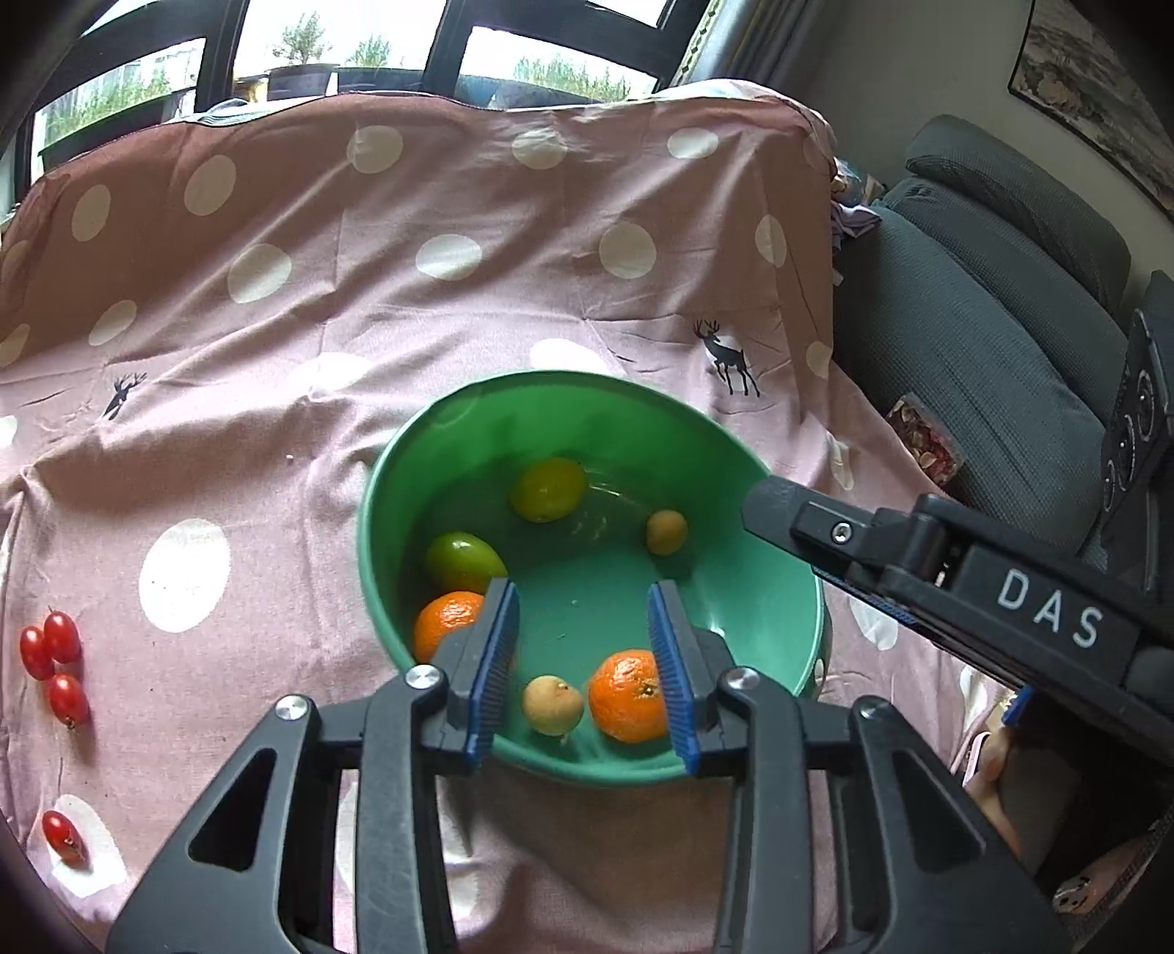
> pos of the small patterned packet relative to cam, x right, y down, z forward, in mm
[420, -49, 444]
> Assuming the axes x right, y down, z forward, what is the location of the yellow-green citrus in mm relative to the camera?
[-23, 5, 247]
